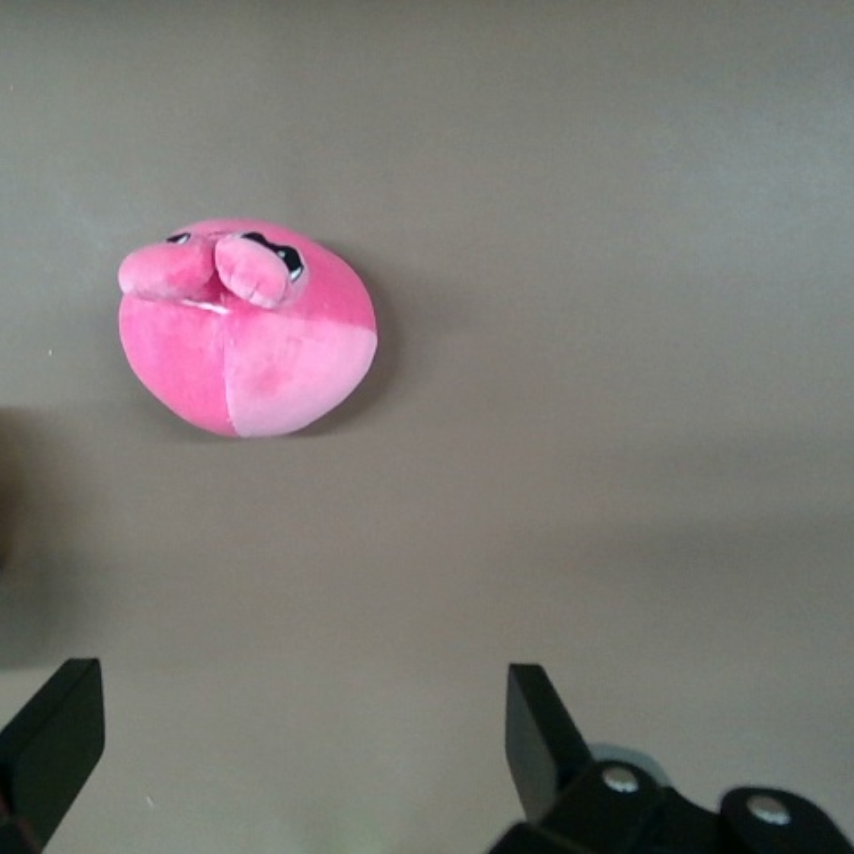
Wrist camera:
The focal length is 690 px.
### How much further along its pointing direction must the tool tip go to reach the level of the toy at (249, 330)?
11.5 in

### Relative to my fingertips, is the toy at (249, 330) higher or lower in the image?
higher

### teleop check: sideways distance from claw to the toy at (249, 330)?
2.2 in to the left

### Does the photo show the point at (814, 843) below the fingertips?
yes

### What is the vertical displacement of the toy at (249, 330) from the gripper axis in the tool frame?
3.6 in up

